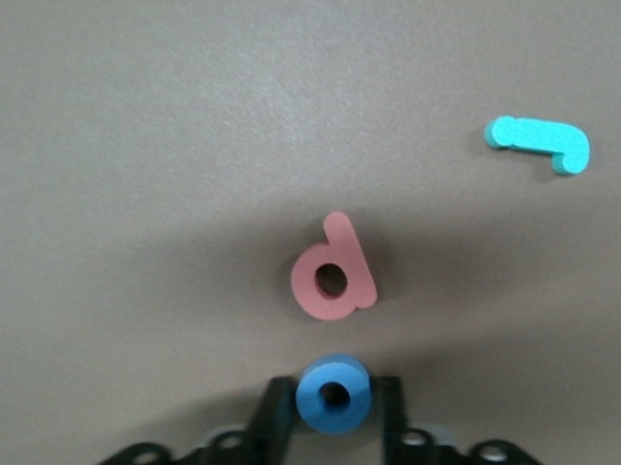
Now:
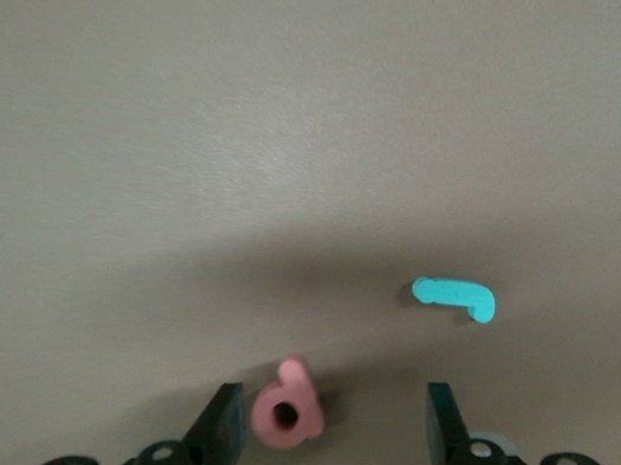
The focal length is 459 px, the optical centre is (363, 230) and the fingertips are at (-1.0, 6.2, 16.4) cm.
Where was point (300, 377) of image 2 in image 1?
[347, 234]
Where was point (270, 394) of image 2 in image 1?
[313, 253]
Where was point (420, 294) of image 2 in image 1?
[497, 134]
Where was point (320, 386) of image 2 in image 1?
[371, 251]
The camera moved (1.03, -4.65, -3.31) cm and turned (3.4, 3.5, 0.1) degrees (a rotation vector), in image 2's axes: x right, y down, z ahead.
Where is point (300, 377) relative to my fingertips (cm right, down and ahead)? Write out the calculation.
In image 1: (347, 234)
Lens distortion: small
Without the rotation = (347, 234) rotated by (-3.4, -3.5, -0.1) degrees = (319, 261)
Shift in y = 261 − 377 = -116 px
Pixels from centre = 261 − 230 = 31 px
Depth = (focal length × move down − pixels from centre × move ahead) / shift = (459 × (-4.65) − 31 × (-3.31)) / (-116) = (-2134.35 − (-102.61)) / (-116) = -2031.74 / (-116) = 17.5 cm
Right of the camera = (x − centre x) × depth / focal length = (300 − 363) × 17.5 / 459 = -2.4 cm
Down from the camera = (y − centre y) × depth / focal length = (377 − 230) × 17.5 / 459 = 5.6 cm
From the fingertips = (right, down, depth) − fingertips = (-2.4, 5.6, 17.5) − (-1.0, 6.2, 16.4) = (-1.4, -0.6, 1.1) cm
Between the fingers? maybe
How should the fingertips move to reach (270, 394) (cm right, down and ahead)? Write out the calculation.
In image 1: (313, 253)
Lens distortion: small
Without the rotation = (313, 253) rotated by (-3.4, -3.5, -0.1) degrees = (284, 281)
Shift in y = 281 − 394 = -113 px
Pixels from centre = 281 − 230 = 51 px
Depth = (focal length × move down − pixels from centre × move ahead) / shift = (459 × (-4.65) − 51 × (-3.31)) / (-113) = (-2134.35 − (-168.81)) / (-113) = -1965.54 / (-113) = 17.4 cm
Right of the camera = (x − centre x) × depth / focal length = (270 − 363) × 17.4 / 459 = -3.5 cm
Down from the camera = (y − centre y) × depth / focal length = (394 − 230) × 17.4 / 459 = 6.2 cm
From the fingertips = (right, down, depth) − fingertips = (-3.5, 6.2, 17.4) − (-1.0, 6.2, 16.4) = (-2.5, 0.0, 1.0) cm
Between the fingers? maybe
